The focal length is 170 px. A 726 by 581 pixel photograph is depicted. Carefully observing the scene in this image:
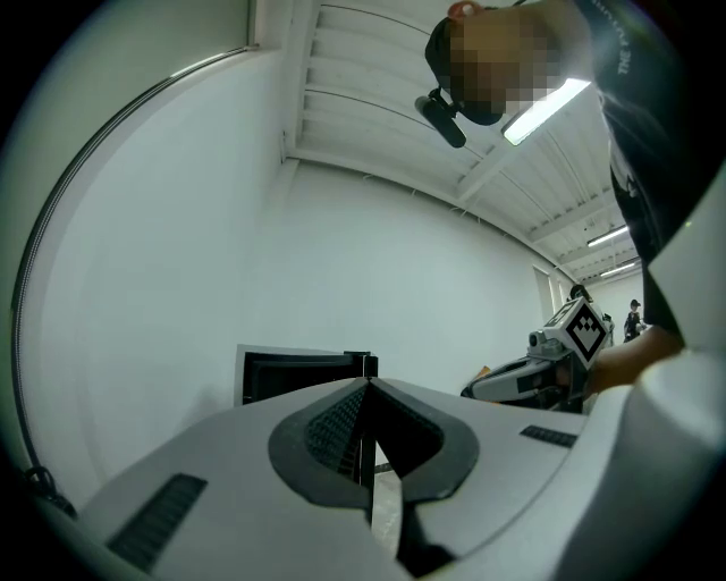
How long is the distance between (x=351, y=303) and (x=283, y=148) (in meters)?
1.656

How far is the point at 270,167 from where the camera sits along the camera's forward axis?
1.364 metres

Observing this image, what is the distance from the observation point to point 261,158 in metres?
1.130

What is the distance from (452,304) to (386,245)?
0.882 metres

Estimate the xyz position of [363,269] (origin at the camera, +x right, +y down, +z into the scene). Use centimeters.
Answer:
(-0.8, -18.6, 144.7)

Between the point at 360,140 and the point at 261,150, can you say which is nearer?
the point at 261,150

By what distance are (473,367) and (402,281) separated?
45.65 inches

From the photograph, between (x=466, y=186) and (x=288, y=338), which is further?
(x=466, y=186)

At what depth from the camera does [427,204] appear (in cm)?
189.1

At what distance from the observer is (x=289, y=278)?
124.4 centimetres

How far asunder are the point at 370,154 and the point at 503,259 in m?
2.199

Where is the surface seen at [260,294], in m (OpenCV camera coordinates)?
(-0.766, 0.024, 1.147)

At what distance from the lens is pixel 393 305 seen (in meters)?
1.434

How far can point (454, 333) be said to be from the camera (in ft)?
5.042

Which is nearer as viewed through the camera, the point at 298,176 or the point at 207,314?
the point at 207,314

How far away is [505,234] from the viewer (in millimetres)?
2189

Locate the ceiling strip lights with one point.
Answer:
(548, 108)

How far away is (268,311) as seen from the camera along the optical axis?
44.58 inches
